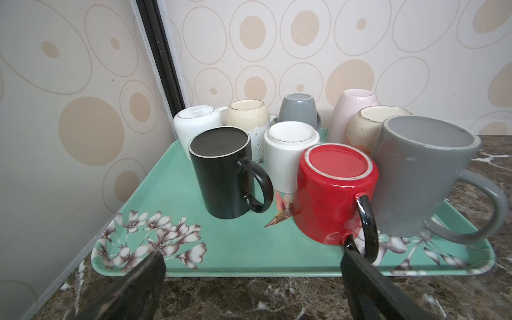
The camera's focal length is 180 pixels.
- In a mirror-image copy of this picture, where would the black mug at (226, 168) be relative to the red mug at (336, 174): left or right?
- right
- Which side edge of the image, left or right, would the red mug at (336, 174) reach if pushed sideways along the longest route out?
- left
- To push the grey mug at (425, 150) away from the black mug at (226, 168), should I put my hand on the left or right side of the grey mug at (425, 150), as seen from the camera?
- left
- If a plan requires the grey mug at (425, 150) to be left of the gripper in the camera view, is that requirement met?
- no
